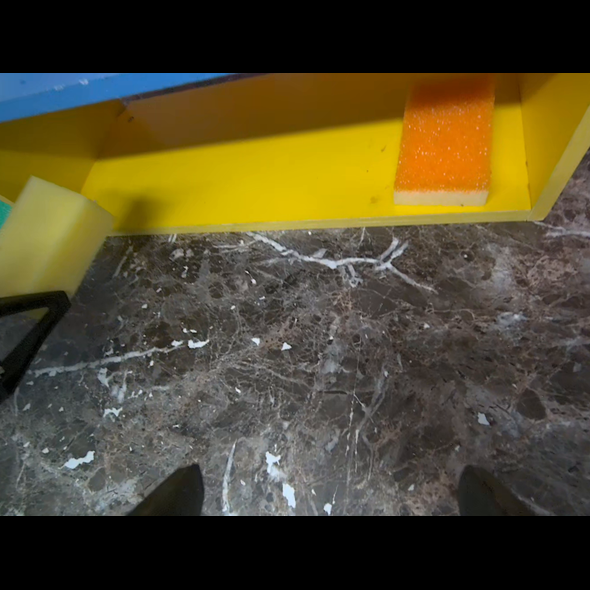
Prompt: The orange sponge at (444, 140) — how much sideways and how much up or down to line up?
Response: Right by 96 millimetres / up by 96 millimetres.

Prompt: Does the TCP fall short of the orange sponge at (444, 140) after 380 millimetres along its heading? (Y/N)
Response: N.

